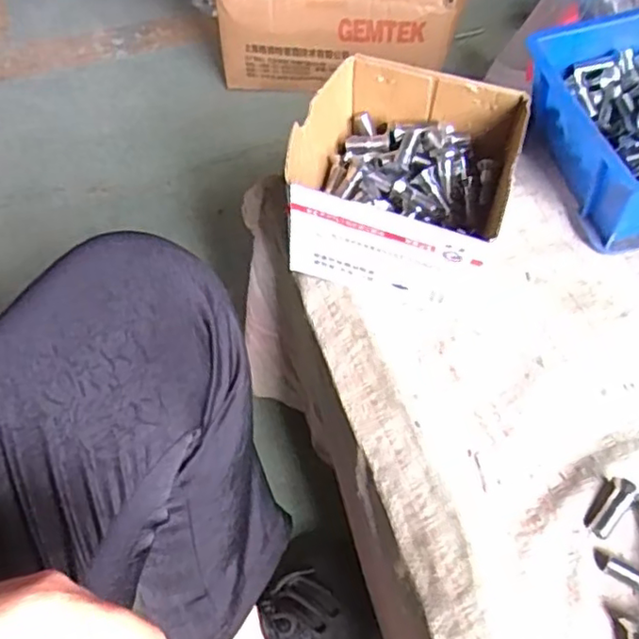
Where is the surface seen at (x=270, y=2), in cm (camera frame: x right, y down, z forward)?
(-7.1, -46.3, 93.4)

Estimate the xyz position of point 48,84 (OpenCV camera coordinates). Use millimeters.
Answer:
(-457, -396, 1078)

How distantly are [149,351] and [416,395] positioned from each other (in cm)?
16.6

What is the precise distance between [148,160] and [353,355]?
2.268ft

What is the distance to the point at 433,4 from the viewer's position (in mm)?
926

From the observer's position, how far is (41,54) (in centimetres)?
113.8

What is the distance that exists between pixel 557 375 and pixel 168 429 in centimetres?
24.7

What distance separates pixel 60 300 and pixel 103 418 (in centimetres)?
7.0

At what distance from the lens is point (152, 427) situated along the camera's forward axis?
13.44 inches

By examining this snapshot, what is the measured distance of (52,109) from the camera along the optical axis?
1.039 m

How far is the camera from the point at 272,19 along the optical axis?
37.40 inches

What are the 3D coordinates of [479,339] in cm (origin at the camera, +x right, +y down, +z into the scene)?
(10.8, 1.4, 43.4)

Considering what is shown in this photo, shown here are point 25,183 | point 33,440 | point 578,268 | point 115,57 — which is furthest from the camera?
point 115,57

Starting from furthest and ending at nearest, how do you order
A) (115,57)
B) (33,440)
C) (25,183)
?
(115,57) → (25,183) → (33,440)

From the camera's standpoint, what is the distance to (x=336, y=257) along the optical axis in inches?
16.92

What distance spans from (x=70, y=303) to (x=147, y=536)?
0.140 m

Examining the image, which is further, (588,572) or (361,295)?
(361,295)

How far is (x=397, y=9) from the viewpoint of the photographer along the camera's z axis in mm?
936

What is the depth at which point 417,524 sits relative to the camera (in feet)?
1.213

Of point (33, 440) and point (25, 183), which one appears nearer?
point (33, 440)

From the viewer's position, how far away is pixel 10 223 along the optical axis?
2.978 feet

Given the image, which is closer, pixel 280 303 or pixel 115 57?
pixel 280 303

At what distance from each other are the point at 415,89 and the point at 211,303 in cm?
22.9
